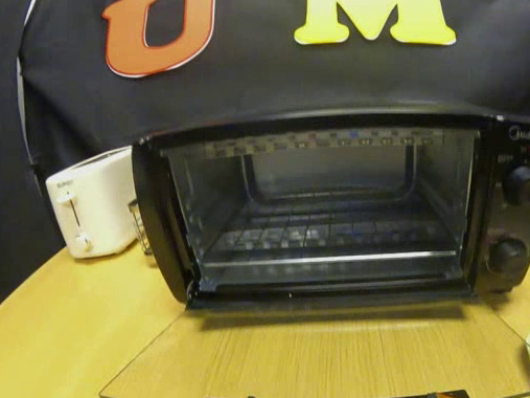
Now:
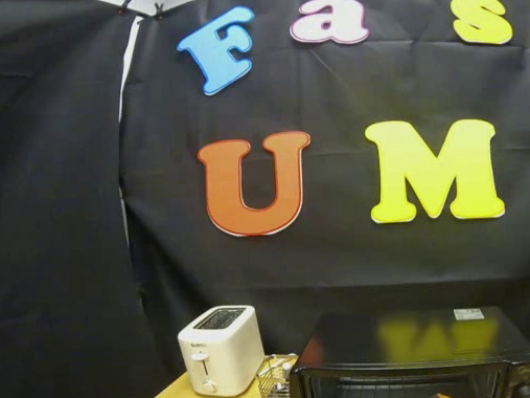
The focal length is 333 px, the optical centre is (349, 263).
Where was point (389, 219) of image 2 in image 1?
[316, 40]
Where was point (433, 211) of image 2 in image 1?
[369, 32]
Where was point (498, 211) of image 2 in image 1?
[448, 38]
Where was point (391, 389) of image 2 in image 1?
[313, 218]
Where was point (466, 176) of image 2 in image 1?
[410, 5]
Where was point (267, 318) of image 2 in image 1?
hidden
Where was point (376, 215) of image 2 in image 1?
[300, 36]
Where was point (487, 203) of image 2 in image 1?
[435, 30]
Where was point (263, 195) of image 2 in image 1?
[169, 32]
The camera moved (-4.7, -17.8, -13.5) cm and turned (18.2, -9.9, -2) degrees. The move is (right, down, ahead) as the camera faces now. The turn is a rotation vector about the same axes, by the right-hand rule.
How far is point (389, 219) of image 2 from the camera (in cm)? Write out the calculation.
Same point in image 1: (316, 40)
Lens distortion: too large to triangulate
Depth ~ 76.9 cm
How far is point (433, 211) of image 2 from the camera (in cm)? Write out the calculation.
Same point in image 1: (369, 32)
Lens distortion: too large to triangulate
Depth ~ 75.9 cm
